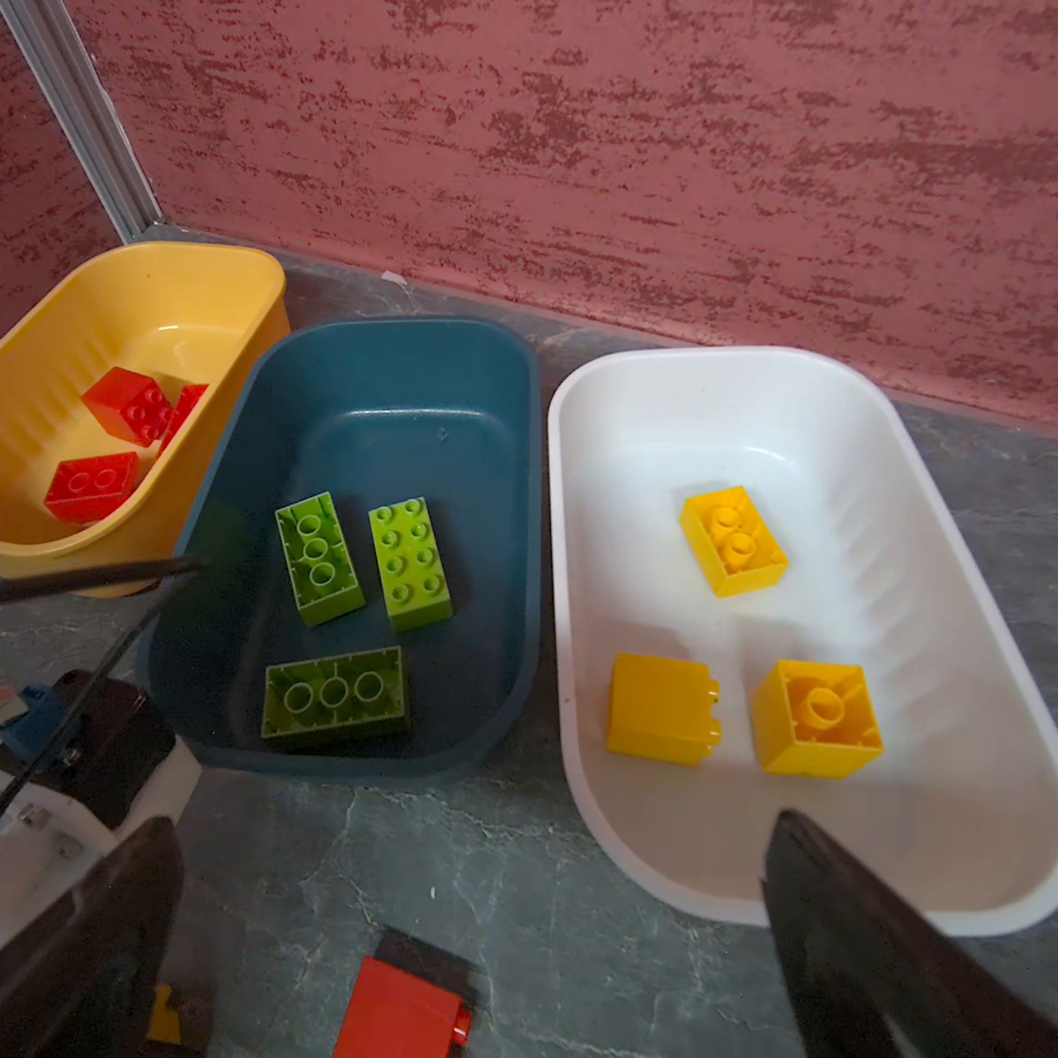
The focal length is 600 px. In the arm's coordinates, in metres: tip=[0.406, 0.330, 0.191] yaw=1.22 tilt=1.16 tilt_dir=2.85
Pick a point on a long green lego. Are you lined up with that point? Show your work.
Long green lego: at (330, 699)
Spot straight below the gripper: (514, 959)
Offset right in the picture: about -0.078 m
Offset up in the picture: about 0.092 m
Picture right, in the arm's axes = (cos(yaw), sin(yaw)) = (cos(1.22), sin(1.22)) = (0.344, 0.939)
Picture up, in the arm's axes = (-sin(yaw), cos(yaw)) = (-0.939, 0.344)
Move = offset right * picture right + offset up * picture up = -0.078 * (0.344, 0.939) + 0.092 * (-0.939, 0.344) = (-0.113, -0.042) m
Goal = tip + move = (0.406, 0.330) + (-0.113, -0.042) = (0.293, 0.288) m
Distance to move = sqrt((-0.113)^2 + (-0.042)^2) = 0.121 m
Lined up (within 0.02 m)? 0.121 >= 0.02, so no
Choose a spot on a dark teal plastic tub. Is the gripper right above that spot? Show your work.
Dark teal plastic tub: at (383, 409)
Spot straight below the gripper: (514, 959)
Offset right in the picture: about -0.068 m
Offset up in the picture: about 0.280 m
Picture right, in the arm's axes = (cos(yaw), sin(yaw)) = (cos(1.22), sin(1.22)) = (0.344, 0.939)
Picture up, in the arm's axes = (-sin(yaw), cos(yaw)) = (-0.939, 0.344)
Move = offset right * picture right + offset up * picture up = -0.068 * (0.344, 0.939) + 0.280 * (-0.939, 0.344) = (-0.286, 0.032) m
Goal = tip + move = (0.406, 0.330) + (-0.286, 0.032) = (0.120, 0.362) m
Distance to move = sqrt((-0.286)^2 + 0.032^2) = 0.288 m
Lined up (within 0.02 m)? 0.288 >= 0.02, so no
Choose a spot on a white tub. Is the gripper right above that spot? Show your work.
White tub: at (959, 813)
Spot straight below the gripper: (514, 959)
Offset right in the picture: about 0.171 m
Offset up in the picture: about 0.038 m
Picture right, in the arm's axes = (cos(yaw), sin(yaw)) = (cos(1.22), sin(1.22)) = (0.344, 0.939)
Picture up, in the arm's axes = (-sin(yaw), cos(yaw)) = (-0.939, 0.344)
Move = offset right * picture right + offset up * picture up = 0.171 * (0.344, 0.939) + 0.038 * (-0.939, 0.344) = (0.023, 0.174) m
Goal = tip + move = (0.406, 0.330) + (0.023, 0.174) = (0.429, 0.504) m
Distance to move = sqrt(0.023^2 + 0.174^2) = 0.176 m
Lined up (within 0.02 m)? 0.176 >= 0.02, so no
